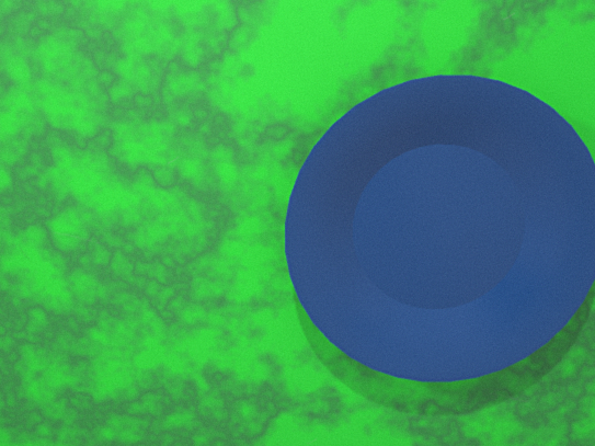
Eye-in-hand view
Prompt: The plate near (445, 228) is how far from the camera?
Response: Roughly 31.0 cm

Prompt: Checking: how far is the spot at pixel (9, 92) from my camera right now?
Response: Roughly 30.2 cm

Prompt: What is the true 3D distance from the plate near (445, 228) to the spot at pixel (15, 124)?
Response: Roughly 24.5 cm

Prompt: Estimate the camera's range to the spot at pixel (39, 174).
Response: Roughly 31.5 cm

Prompt: What's the distance from my viewpoint to the spot at pixel (15, 124)?
Response: Roughly 30.7 cm

Prompt: Estimate how far from the lens the spot at pixel (379, 216) is.
Response: Roughly 31.0 cm

Prompt: I'm checking: the spot at pixel (398, 355) further than 57 cm from the camera? (yes/no)
Response: No

